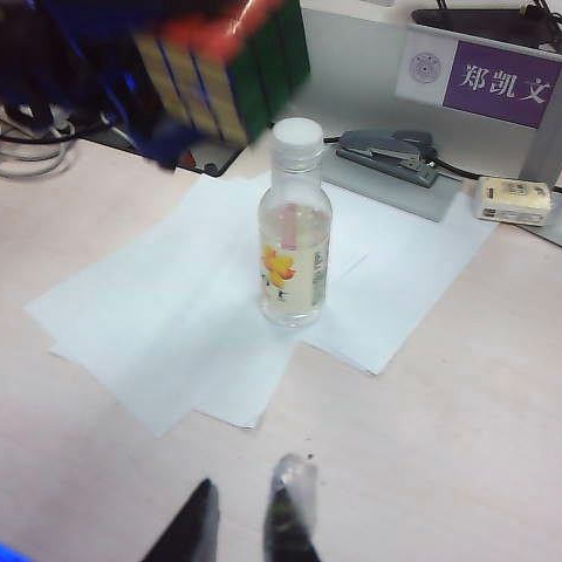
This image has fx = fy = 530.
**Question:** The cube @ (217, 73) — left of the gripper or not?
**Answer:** yes

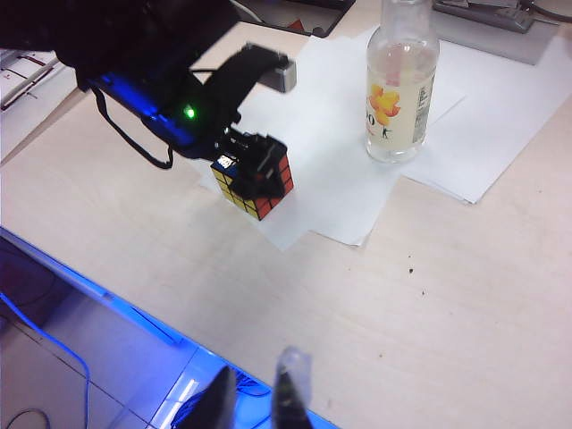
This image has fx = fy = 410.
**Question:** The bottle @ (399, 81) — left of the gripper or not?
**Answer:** no

